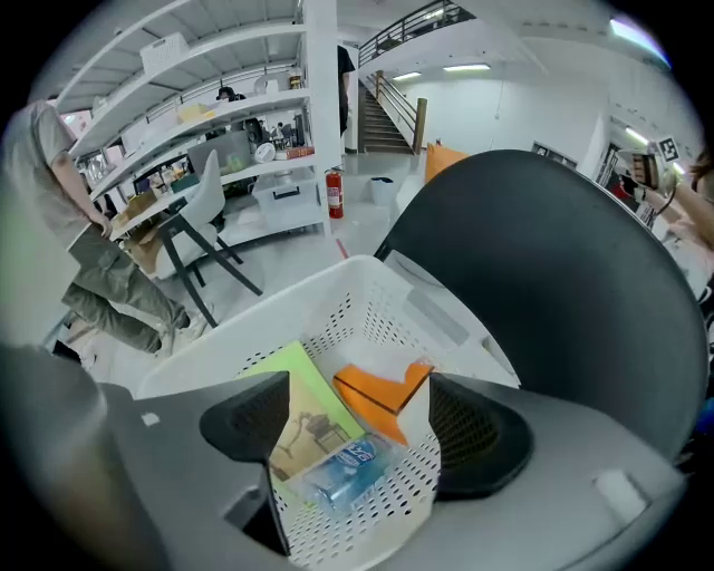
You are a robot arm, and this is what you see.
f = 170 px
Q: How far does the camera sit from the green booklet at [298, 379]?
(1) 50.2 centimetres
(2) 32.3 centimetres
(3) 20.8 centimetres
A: 3
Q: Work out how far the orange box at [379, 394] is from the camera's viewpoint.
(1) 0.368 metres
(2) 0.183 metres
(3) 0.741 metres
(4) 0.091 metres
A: 2
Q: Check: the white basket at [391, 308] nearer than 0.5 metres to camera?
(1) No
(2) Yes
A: 2
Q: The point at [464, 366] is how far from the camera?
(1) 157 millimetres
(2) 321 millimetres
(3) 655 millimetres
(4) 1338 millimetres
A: 1
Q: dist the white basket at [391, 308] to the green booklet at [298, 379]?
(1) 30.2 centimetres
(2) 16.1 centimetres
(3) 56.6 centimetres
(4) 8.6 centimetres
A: 2
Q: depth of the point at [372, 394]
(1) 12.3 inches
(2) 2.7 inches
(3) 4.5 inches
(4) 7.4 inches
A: 4
